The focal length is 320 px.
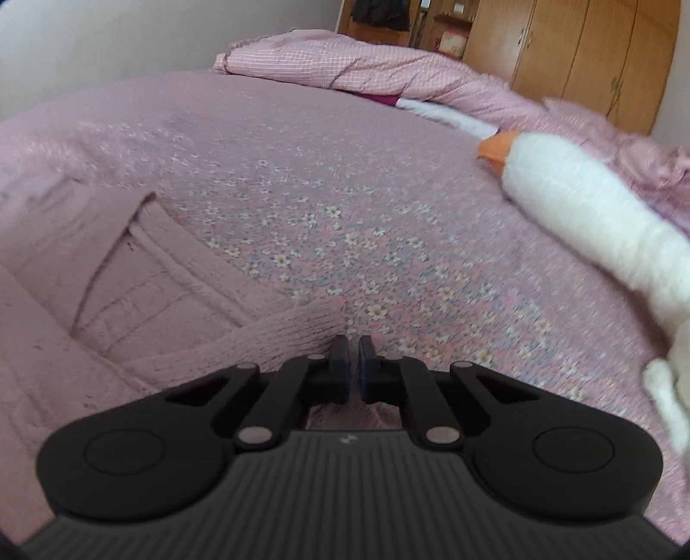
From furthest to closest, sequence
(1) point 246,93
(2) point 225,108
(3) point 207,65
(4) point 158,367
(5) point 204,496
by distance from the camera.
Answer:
(3) point 207,65, (1) point 246,93, (2) point 225,108, (4) point 158,367, (5) point 204,496

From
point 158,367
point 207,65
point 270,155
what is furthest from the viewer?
point 207,65

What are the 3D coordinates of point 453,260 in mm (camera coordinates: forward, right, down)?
(250, 84, -5)

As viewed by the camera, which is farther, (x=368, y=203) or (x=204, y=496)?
(x=368, y=203)

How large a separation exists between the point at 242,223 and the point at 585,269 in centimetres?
36.9

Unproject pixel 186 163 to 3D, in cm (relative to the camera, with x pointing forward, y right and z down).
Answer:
(29.9, -17.5, -11.1)

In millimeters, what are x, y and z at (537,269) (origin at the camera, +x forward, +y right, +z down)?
(270, 180, 2)

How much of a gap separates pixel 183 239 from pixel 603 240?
1.358 feet

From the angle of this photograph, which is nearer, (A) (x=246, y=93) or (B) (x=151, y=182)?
(B) (x=151, y=182)

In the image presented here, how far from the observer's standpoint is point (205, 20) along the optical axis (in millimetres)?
1544

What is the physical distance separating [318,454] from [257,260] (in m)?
0.170

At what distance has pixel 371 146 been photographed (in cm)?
45.6

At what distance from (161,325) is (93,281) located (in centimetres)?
6.6

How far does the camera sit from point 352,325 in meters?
0.176

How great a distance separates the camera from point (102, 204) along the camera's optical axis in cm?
21.3

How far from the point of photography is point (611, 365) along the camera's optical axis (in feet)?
0.596

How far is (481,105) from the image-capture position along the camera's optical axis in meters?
0.750

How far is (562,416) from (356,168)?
0.352m

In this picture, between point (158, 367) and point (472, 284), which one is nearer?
point (158, 367)

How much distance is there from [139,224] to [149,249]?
33mm

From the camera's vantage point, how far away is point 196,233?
0.700 ft

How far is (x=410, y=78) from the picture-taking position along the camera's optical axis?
79.1cm

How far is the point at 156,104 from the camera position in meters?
0.473
